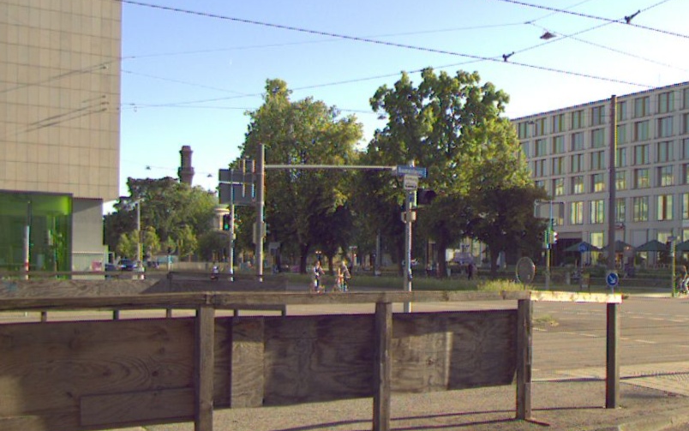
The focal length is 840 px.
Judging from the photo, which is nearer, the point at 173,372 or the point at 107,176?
the point at 173,372

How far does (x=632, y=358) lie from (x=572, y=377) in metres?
2.67

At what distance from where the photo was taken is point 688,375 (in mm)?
9767

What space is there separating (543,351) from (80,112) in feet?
101

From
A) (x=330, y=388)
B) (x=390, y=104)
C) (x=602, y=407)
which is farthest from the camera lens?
(x=390, y=104)

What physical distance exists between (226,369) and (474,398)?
297 centimetres

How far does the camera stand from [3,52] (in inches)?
1482

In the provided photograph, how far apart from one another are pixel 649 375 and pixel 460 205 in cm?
5291

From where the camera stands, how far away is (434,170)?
61576mm

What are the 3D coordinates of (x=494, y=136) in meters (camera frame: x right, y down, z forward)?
(10.63, -5.33, 59.35)

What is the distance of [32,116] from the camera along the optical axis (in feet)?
125

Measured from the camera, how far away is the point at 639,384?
927cm

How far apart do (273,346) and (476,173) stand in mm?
53267

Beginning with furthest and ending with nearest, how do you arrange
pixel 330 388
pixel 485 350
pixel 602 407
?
pixel 602 407 → pixel 485 350 → pixel 330 388

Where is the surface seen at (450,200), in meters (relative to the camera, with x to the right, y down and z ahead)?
(7.90, -1.08, 62.36)

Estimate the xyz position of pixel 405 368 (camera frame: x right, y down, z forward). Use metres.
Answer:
(0.49, 1.17, 6.62)

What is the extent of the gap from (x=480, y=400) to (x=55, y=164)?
34.0m

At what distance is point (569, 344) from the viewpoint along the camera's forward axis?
1416 cm

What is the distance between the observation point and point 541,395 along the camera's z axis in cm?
823

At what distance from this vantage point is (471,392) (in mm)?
8487

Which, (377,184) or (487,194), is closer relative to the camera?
(487,194)

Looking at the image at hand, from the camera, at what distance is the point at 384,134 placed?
2836 inches

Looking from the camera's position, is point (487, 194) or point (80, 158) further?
point (487, 194)
